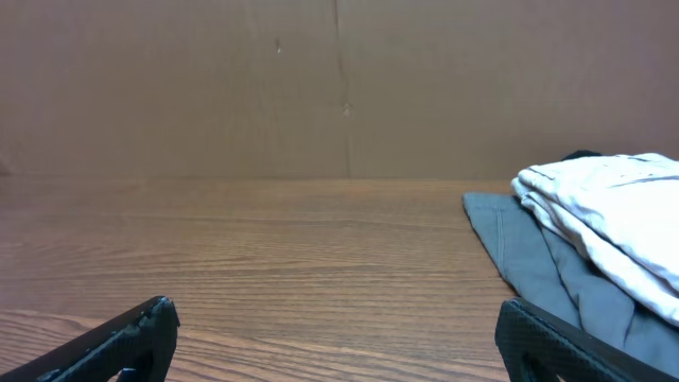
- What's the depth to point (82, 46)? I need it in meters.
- 0.622 meters from the camera.
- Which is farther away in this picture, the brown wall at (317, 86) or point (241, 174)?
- Point (241, 174) sits farther back.
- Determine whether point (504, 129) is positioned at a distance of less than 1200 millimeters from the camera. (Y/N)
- Y.
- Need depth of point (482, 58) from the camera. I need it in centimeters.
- It's 52.0 centimeters away.
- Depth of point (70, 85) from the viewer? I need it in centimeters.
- 66.6 centimeters.
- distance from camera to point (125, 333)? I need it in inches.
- Roughly 2.9 inches.
